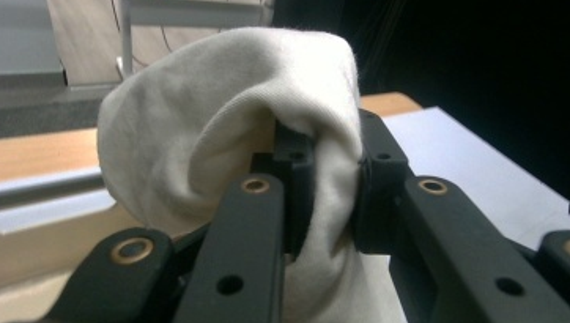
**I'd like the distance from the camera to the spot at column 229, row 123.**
9.7 cm

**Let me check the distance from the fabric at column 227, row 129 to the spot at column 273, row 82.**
1.9 cm

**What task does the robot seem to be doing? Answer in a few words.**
Picking up a cloth

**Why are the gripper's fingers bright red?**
The gripper's fingers are not red; they are black.

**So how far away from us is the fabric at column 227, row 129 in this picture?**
9.9 cm

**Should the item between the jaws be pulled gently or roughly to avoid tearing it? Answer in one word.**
Gently

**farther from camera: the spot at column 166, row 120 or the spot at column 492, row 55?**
the spot at column 492, row 55

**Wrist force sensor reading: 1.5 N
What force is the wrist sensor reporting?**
The wrist sensor is reporting a force of 1.5 N.

